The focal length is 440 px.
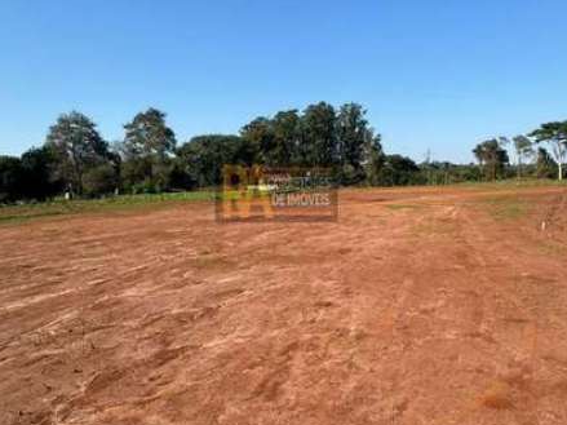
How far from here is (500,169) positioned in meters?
45.8

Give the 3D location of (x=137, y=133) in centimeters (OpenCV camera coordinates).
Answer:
(-1796, -973, 5388)

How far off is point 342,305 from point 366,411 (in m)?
2.73

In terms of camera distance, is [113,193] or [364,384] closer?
[364,384]

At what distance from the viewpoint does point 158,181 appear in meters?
46.4

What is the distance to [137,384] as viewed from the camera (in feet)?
13.4

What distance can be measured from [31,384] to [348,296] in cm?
410

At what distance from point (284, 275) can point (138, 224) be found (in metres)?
11.5

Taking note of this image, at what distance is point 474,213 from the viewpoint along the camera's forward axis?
15.9m

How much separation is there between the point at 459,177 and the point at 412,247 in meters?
39.3

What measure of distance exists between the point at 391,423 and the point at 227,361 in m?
1.86

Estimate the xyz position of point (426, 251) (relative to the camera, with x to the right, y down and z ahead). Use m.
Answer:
(3.15, 0.85, 9.55)

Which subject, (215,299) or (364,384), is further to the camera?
(215,299)

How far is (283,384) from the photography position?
3918 mm

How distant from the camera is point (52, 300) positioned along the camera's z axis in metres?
7.12

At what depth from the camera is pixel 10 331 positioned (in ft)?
18.9

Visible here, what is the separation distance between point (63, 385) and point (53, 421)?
662 millimetres

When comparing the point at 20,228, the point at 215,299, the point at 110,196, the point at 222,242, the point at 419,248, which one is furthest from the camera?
the point at 110,196

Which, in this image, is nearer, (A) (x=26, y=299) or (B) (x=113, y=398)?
(B) (x=113, y=398)

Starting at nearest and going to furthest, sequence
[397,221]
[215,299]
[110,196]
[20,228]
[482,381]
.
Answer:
1. [482,381]
2. [215,299]
3. [397,221]
4. [20,228]
5. [110,196]

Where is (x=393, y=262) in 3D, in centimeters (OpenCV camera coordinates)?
(216, 99, 859)

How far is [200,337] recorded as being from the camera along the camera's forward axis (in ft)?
17.1

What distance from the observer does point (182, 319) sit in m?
5.90
